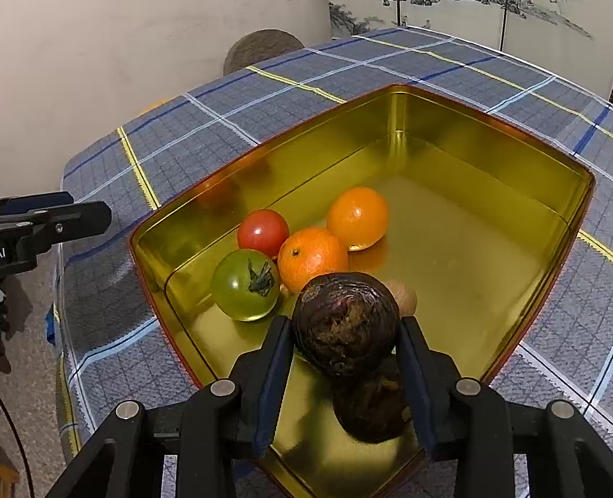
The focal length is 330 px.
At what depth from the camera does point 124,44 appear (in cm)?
107.6

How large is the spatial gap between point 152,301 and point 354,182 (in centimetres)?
16.0

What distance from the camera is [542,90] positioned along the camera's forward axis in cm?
31.5

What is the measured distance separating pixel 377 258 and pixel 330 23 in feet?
5.84

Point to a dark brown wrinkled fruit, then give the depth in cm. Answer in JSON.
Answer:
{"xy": [345, 321], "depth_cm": 10.2}

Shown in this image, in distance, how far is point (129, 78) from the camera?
1.19m

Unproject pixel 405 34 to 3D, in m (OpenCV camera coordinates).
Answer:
(0.173, -0.398, 0.492)

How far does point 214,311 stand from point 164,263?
4.6 cm

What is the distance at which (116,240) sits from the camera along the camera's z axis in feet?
0.78

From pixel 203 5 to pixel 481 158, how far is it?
1.53m

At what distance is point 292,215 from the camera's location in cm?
22.0

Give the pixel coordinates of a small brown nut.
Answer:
[406, 298]

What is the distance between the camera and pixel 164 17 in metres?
1.09

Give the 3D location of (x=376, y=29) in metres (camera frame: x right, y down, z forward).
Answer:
(0.295, -1.005, 1.223)

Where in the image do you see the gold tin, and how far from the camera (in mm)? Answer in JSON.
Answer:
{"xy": [483, 146], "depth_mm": 207}

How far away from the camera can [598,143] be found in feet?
0.76

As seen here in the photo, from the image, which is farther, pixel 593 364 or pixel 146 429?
pixel 593 364

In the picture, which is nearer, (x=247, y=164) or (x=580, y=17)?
(x=247, y=164)

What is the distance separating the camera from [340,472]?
0.12 m

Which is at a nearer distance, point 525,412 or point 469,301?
point 525,412
